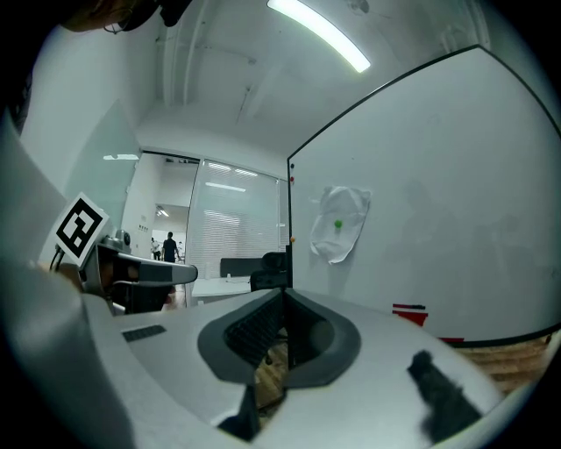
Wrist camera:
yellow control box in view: no
distance between the paper at (341, 222) and pixel (244, 225): 1.59 m
